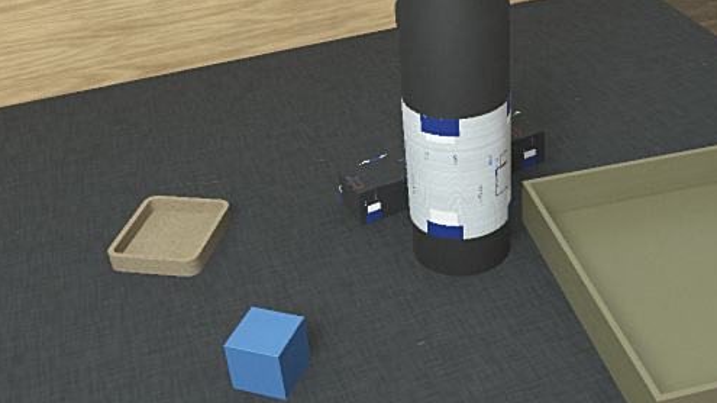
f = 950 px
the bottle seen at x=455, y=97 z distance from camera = 71.9 cm
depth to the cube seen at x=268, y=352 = 69.8 cm
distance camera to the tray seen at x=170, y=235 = 90.2 cm
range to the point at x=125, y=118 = 110.6 cm
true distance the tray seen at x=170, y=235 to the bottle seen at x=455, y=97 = 32.7 cm
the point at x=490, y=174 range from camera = 76.5 cm
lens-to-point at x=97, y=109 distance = 112.9 cm
